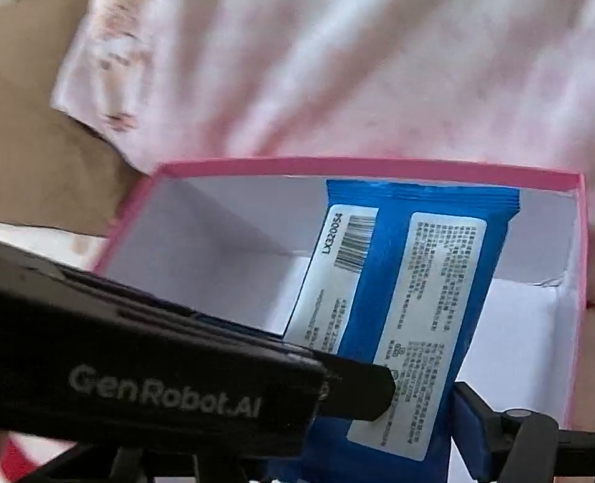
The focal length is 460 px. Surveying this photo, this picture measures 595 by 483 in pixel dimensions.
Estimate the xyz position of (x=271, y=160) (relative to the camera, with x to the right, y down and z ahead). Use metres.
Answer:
(-0.017, -0.050, 0.287)

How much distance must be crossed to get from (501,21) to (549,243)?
132 mm

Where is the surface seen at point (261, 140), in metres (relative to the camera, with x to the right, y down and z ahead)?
(-0.028, -0.076, 0.346)

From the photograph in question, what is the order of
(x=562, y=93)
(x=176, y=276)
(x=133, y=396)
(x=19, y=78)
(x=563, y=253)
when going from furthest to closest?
(x=19, y=78) > (x=176, y=276) > (x=563, y=253) > (x=562, y=93) > (x=133, y=396)

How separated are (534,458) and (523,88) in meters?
0.23

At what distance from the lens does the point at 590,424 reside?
0.21 metres

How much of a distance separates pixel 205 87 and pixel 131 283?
0.15 meters

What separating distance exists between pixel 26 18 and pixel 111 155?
0.29 meters

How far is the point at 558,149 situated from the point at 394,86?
109 millimetres

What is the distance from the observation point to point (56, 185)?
490 millimetres

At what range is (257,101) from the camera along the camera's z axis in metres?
0.33

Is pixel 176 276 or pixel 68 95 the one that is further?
pixel 68 95

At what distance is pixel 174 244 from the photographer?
35.5 cm

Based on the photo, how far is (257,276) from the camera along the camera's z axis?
0.38 m

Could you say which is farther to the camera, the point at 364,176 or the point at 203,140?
the point at 203,140

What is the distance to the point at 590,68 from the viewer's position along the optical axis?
198 mm

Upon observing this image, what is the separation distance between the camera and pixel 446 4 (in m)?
0.23

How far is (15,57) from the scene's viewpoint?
1.636ft

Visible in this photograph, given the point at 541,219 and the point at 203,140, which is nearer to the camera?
the point at 541,219

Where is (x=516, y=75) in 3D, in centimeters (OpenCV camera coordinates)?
(12.1, -9.9, 23.2)

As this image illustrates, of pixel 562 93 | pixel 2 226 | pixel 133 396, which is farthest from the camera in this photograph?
pixel 2 226

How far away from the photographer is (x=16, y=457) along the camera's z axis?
344mm

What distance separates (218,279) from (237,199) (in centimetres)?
8.8
